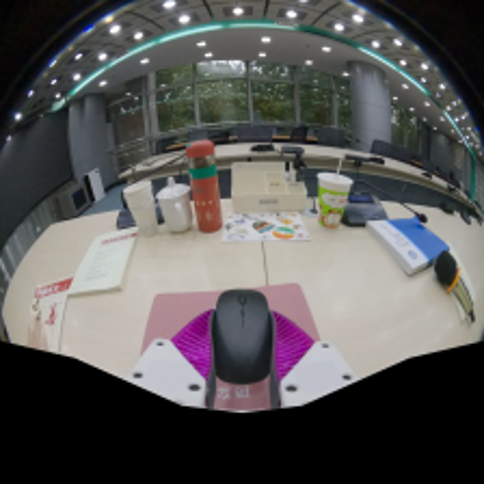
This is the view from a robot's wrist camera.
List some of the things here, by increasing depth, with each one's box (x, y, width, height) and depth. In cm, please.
- pink mouse pad: [143, 283, 177, 128]; 27.5 cm
- white notepad: [69, 227, 69, 67]; 35.7 cm
- red thermos bottle: [186, 140, 37, 93]; 38.0 cm
- white paper cup: [318, 173, 34, 56]; 38.7 cm
- white lidded mug: [156, 177, 36, 56]; 42.3 cm
- white paper cup: [123, 182, 35, 56]; 42.6 cm
- sticker sheet: [223, 212, 88, 30]; 49.0 cm
- beige storage box: [231, 162, 76, 52]; 55.5 cm

